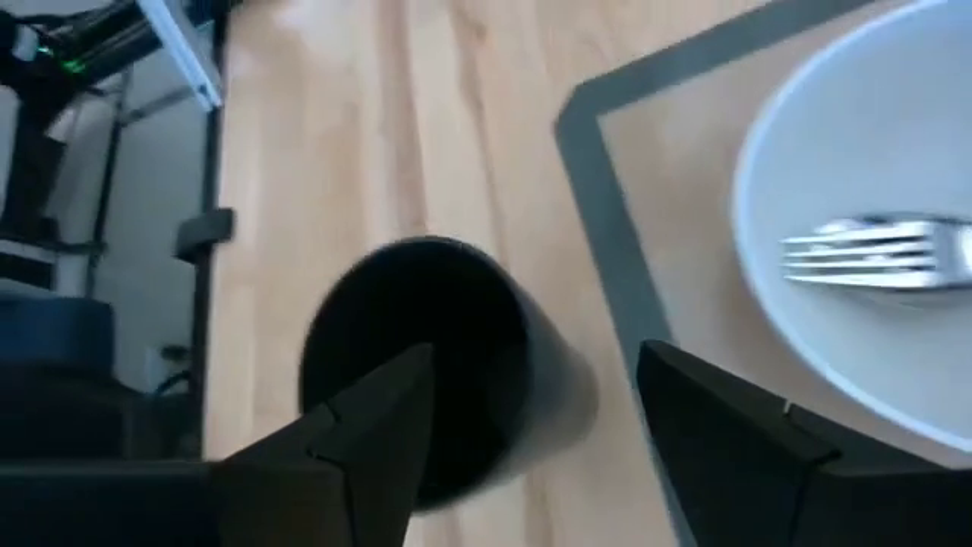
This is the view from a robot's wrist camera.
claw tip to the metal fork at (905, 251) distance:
6.6 in
